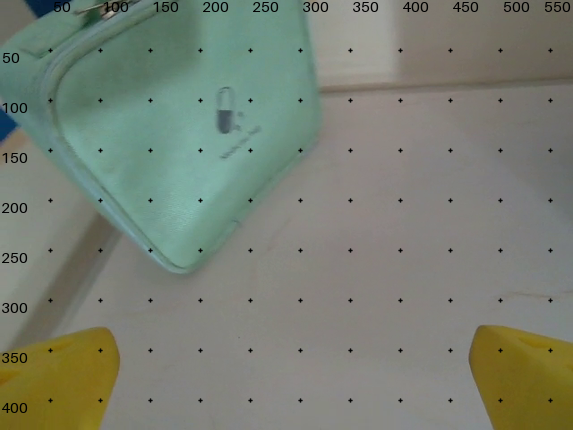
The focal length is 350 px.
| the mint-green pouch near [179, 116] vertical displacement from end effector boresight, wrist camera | Up by 2 cm |
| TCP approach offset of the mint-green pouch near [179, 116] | 20 cm |
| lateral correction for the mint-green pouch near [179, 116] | Left |
